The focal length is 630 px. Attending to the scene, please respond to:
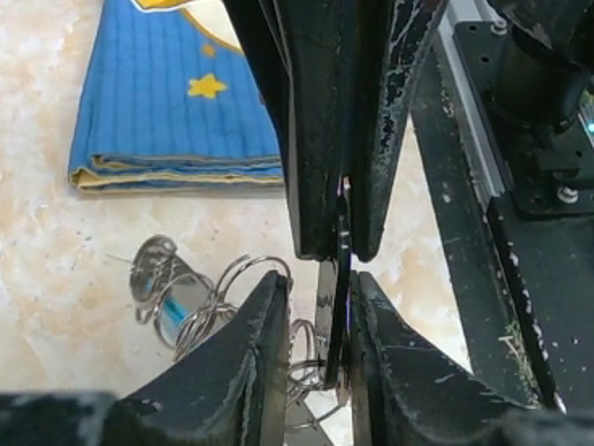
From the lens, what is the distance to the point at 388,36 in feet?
0.339

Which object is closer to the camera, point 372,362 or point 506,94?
point 372,362

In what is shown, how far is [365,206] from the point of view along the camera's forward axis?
0.396ft

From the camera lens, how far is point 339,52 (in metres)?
0.104

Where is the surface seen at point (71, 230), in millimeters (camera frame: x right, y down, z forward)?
(-135, 4, 383)

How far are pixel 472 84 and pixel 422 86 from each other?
0.151 ft

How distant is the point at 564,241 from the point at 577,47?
0.390 feet

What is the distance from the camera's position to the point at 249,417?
0.069 meters

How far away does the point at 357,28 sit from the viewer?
10.5 centimetres

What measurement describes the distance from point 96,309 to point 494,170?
0.270m

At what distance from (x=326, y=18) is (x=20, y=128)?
38.3 centimetres

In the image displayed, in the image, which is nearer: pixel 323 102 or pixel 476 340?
pixel 323 102

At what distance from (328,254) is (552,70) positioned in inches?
12.86

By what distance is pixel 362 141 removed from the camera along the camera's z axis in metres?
0.116

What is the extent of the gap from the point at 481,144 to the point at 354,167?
13.57 inches

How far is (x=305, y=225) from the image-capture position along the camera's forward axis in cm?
12.2

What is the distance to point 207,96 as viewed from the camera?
436 mm

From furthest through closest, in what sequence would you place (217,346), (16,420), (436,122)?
(436,122), (217,346), (16,420)

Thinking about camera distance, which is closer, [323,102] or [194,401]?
[194,401]

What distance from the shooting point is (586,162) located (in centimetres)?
41.7

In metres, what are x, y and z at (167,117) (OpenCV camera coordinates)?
(-0.085, -0.069, 0.414)

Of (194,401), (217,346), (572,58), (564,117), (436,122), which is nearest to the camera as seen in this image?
(194,401)

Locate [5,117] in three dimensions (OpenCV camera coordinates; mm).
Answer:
(-200, -73, 435)
